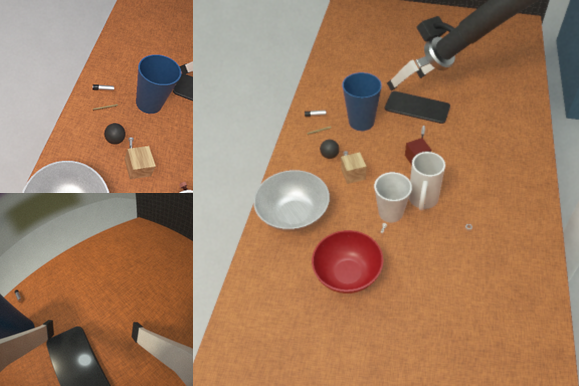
Query: camera to the battery at (18, 296) distance pls
[A] 345 mm
[B] 767 mm
[C] 514 mm
[D] 231 mm
Result: D
Query: Is the phone at (75, 360) less than 70 mm away from where the picture was taken?
[A] Yes
[B] No
Result: B
Query: Tell me the distance from the camera to point (164, 251).
[A] 472 mm
[B] 965 mm
[C] 1974 mm
[D] 230 mm
Result: D
Query: Between point (103, 330) and point (146, 262), which is nearer the lens?
[A] point (146, 262)
[B] point (103, 330)
Result: B
Query: How far away does point (182, 296) sit from the point where this was shot?
[A] 28 mm
[B] 89 mm
[C] 50 mm
[D] 159 mm
Result: D
Query: Estimate the distance between the camera and point (182, 219).
[A] 222 mm
[B] 131 mm
Result: A
Query: How far are the phone at (75, 360) and the battery at (18, 296) from each other?
[A] 801 mm
[B] 420 mm
[C] 115 mm
[D] 220 mm
Result: D
